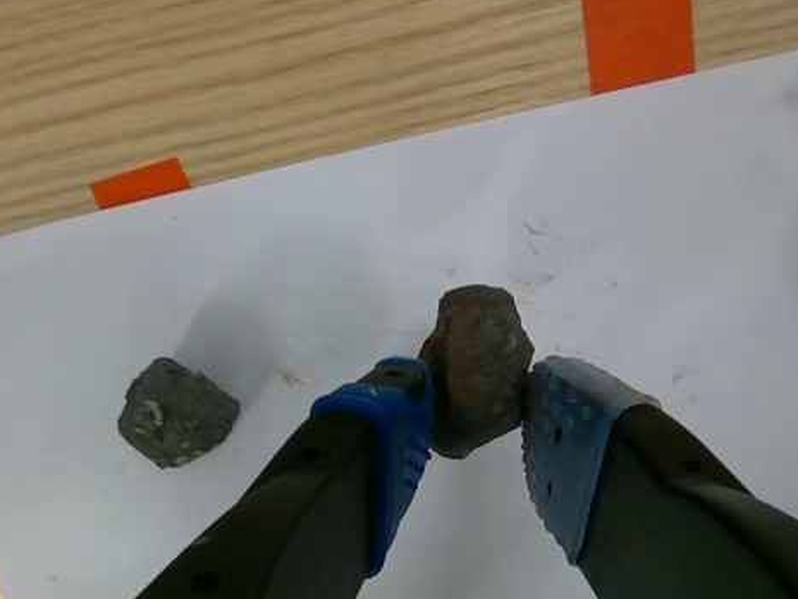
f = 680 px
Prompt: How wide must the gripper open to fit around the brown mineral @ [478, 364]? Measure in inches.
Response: Something like 0.8 in.

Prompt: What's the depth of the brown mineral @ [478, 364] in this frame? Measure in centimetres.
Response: The camera is 13.5 cm from the brown mineral @ [478, 364].

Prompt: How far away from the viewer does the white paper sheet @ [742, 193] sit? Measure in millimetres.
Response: Depth: 138 mm.

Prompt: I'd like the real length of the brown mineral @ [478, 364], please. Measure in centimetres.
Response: I'd put the brown mineral @ [478, 364] at 3.3 cm.

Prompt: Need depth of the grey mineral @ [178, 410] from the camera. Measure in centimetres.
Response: Close to 13.5 cm.

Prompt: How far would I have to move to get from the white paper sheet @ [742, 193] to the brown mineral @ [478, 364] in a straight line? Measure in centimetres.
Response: 6.5 cm

